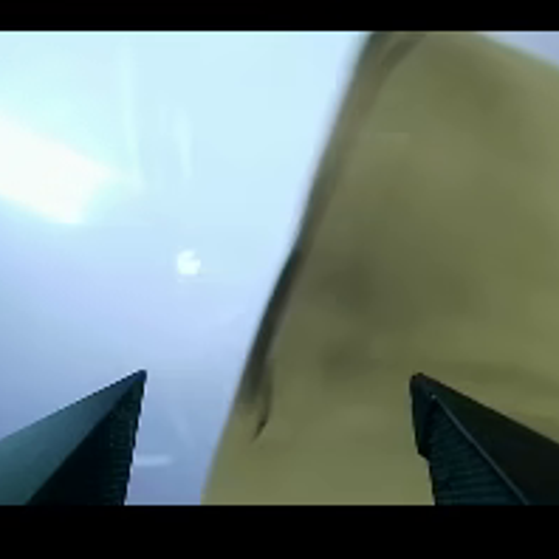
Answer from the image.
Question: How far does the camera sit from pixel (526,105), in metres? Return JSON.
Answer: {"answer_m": 0.254}

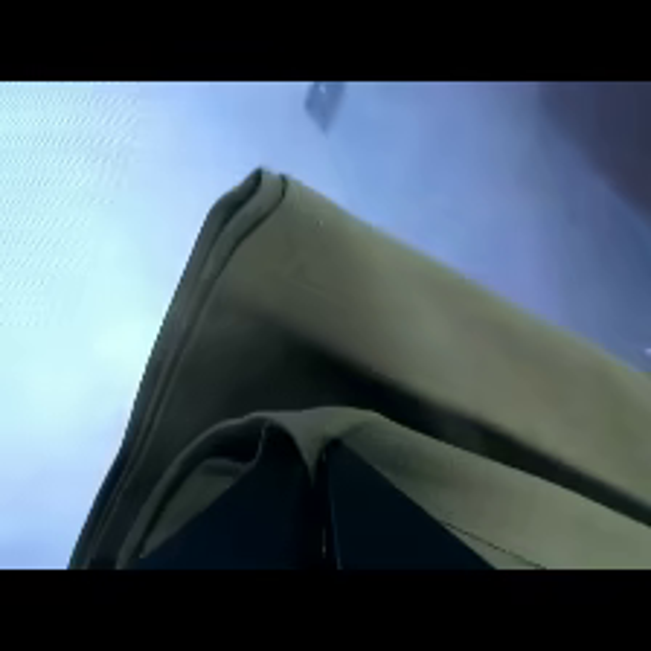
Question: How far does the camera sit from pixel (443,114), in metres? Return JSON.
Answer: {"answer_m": 0.263}

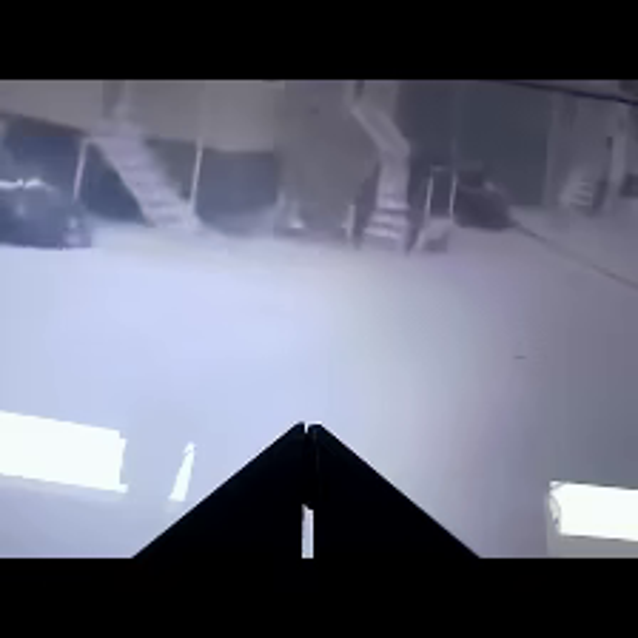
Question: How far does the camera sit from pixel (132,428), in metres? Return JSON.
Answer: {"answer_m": 0.399}

